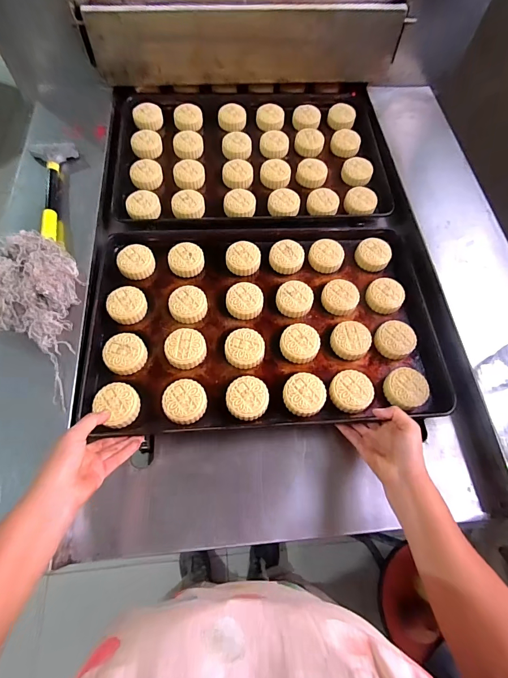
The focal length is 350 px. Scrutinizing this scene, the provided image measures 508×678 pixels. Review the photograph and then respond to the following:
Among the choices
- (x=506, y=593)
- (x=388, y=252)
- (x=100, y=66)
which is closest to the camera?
(x=506, y=593)

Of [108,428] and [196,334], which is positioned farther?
[196,334]

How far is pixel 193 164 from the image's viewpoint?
0.77 meters

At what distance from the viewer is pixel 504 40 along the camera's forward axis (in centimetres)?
118.1

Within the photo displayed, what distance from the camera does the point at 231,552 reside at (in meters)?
1.23

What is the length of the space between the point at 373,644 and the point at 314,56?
1.05 meters

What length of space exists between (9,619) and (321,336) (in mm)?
532

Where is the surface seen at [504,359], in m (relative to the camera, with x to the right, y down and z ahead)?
(0.405, 0.032, 0.565)

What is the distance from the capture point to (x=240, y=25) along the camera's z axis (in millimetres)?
761

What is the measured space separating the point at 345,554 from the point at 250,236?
1.09 m

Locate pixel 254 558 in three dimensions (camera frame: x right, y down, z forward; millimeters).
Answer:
(3, 735, 1171)

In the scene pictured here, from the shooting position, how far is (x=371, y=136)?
0.84m

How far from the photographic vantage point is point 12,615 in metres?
0.32

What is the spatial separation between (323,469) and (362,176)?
62.5 centimetres

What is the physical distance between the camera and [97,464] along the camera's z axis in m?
0.46

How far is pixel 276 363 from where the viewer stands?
608mm

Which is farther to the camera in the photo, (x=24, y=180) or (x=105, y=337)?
(x=24, y=180)

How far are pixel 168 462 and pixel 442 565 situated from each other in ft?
1.27

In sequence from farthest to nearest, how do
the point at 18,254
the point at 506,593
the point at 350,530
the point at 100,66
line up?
the point at 100,66 > the point at 18,254 > the point at 350,530 > the point at 506,593

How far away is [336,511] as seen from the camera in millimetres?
525

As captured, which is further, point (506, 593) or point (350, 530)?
point (350, 530)

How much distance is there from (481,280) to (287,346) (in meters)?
0.41

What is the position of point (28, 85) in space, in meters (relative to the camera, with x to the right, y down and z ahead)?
(-0.554, -0.622, 0.856)
